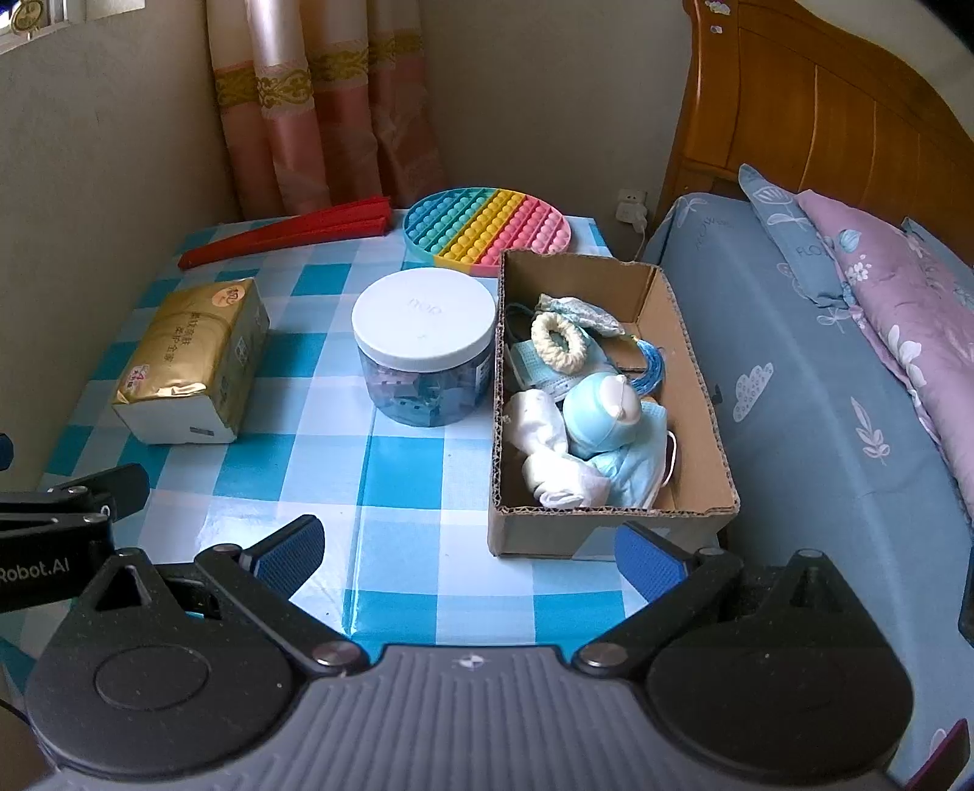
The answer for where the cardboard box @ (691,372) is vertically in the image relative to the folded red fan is down.
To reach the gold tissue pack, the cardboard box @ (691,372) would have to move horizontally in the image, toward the left.
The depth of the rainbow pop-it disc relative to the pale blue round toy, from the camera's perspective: farther.
